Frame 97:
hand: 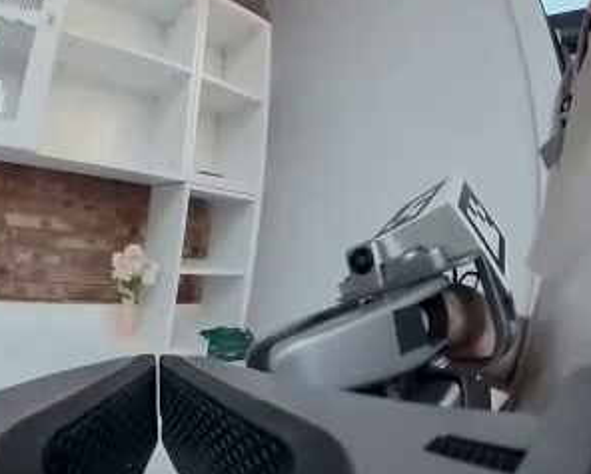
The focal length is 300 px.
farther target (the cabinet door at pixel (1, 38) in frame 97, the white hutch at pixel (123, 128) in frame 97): The white hutch
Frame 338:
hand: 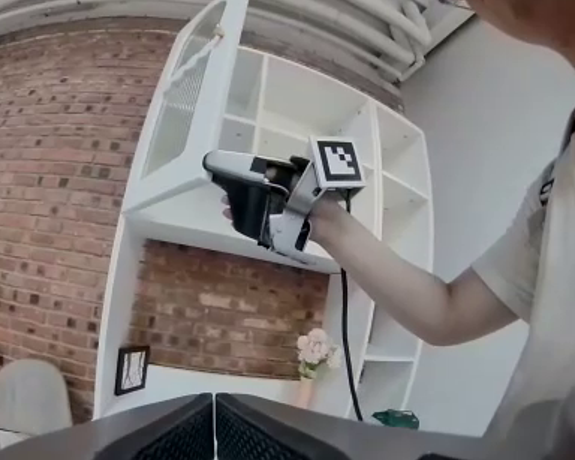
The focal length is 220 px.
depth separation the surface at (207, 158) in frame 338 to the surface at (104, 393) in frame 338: 5 centimeters
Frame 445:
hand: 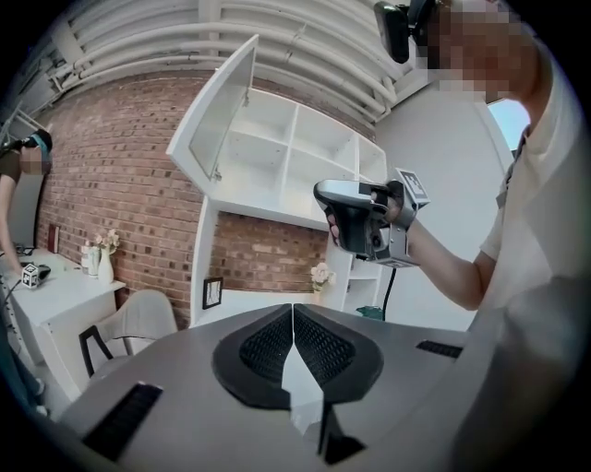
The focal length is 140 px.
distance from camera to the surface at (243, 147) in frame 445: 60 centimeters
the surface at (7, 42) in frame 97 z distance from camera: 37 centimeters
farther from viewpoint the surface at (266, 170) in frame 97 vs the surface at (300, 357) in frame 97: The surface at (266, 170) in frame 97
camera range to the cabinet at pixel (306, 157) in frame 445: 65 centimeters
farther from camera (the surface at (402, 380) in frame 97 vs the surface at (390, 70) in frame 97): The surface at (390, 70) in frame 97
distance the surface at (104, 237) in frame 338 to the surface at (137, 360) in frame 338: 46 centimeters
